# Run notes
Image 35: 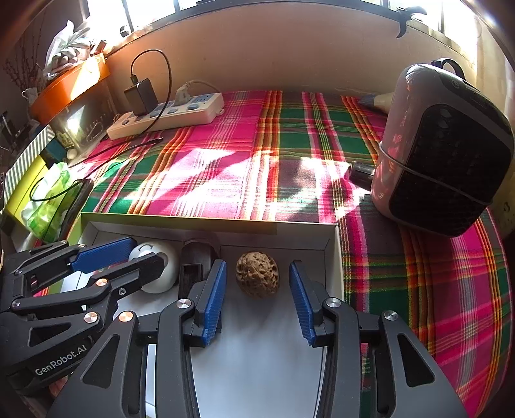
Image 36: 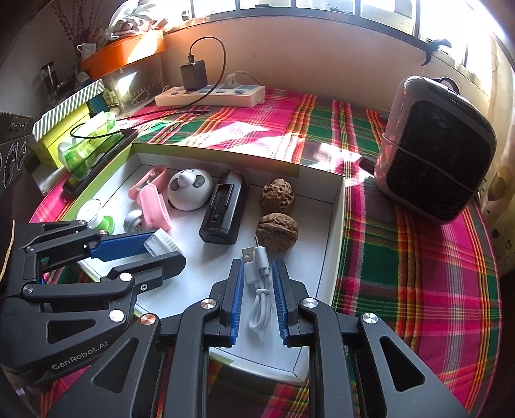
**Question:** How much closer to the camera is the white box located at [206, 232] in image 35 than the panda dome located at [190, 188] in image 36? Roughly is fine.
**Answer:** 3 centimetres

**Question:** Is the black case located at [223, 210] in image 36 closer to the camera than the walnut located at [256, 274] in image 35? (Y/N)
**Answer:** N

